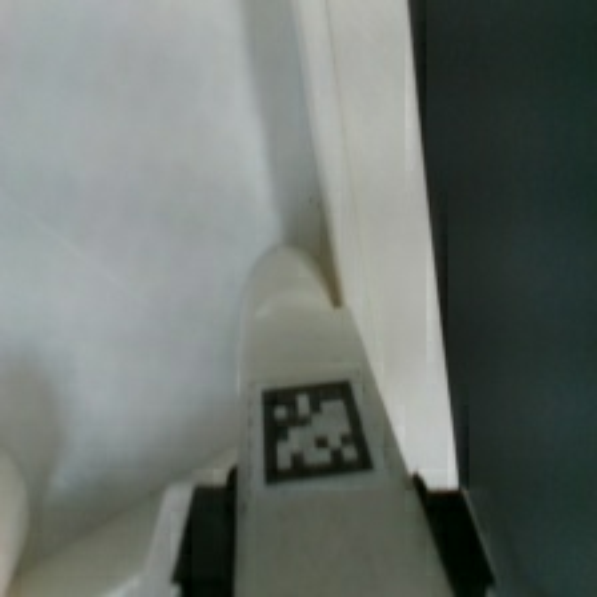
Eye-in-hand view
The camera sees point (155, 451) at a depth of 6.2 in.
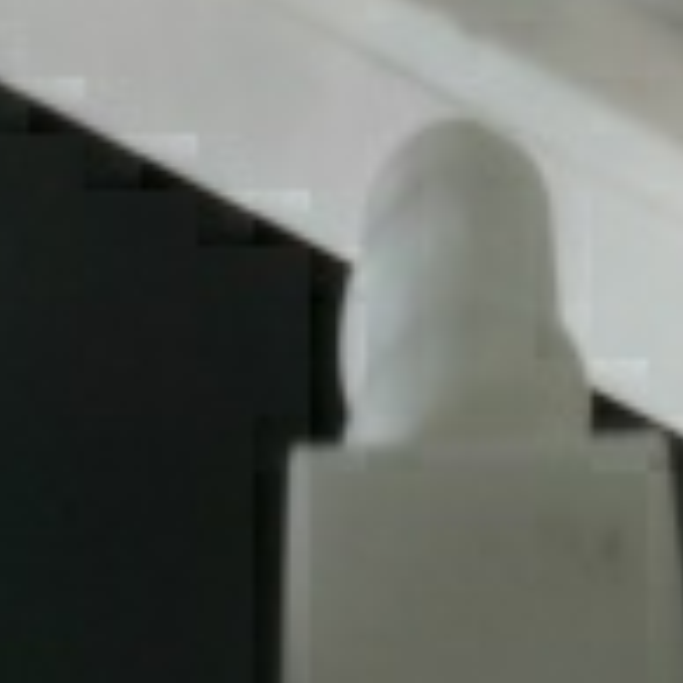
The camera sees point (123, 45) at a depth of 6.6 in.
